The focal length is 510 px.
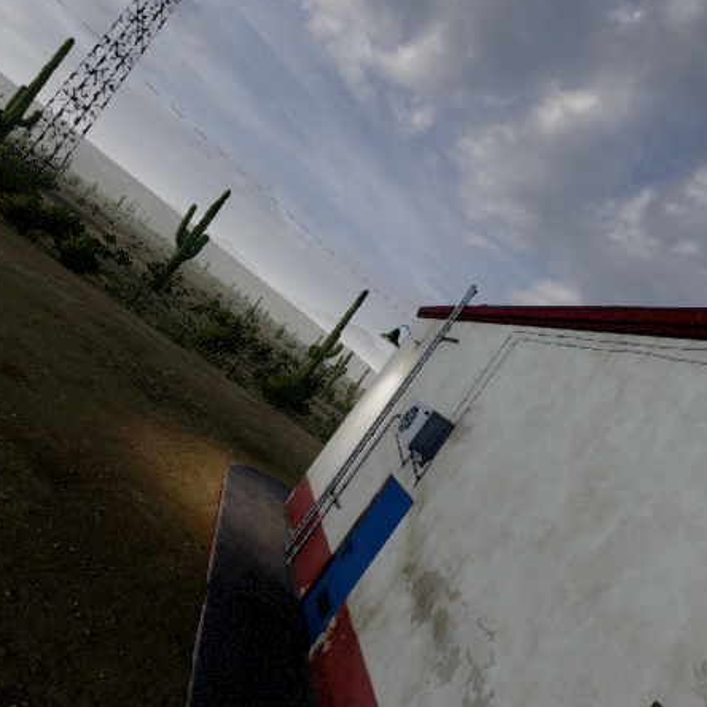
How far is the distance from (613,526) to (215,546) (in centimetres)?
534

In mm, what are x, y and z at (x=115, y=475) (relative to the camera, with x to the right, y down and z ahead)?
(-3228, 1690, 7120)

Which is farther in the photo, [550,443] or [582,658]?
[550,443]

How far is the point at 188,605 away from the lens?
543 cm

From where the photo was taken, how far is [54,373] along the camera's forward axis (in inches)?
361

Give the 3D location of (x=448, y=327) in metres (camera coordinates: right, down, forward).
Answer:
(1.62, -0.42, 8.50)

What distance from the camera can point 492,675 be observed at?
3.50 metres

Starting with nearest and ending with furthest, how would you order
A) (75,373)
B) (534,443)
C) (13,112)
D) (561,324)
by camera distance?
(534,443) → (561,324) → (75,373) → (13,112)

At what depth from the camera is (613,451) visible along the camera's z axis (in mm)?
3849

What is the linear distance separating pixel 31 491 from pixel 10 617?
190 cm

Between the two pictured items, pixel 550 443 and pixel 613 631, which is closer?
pixel 613 631

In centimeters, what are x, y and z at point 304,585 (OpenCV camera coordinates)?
(-67, 333, 720)

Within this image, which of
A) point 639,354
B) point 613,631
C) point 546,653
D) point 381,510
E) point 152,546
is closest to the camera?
point 613,631

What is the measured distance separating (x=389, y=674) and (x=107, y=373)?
8896mm

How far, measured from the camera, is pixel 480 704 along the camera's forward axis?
344 cm

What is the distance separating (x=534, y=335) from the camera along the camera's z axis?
609cm

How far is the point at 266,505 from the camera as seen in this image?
980cm

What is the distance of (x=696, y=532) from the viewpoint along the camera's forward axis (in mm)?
2895

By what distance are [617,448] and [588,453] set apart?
0.27 m

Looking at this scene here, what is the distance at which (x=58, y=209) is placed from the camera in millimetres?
27932

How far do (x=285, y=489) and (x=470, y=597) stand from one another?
7.88 meters

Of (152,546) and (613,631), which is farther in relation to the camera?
(152,546)

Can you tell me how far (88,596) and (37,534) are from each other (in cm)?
88
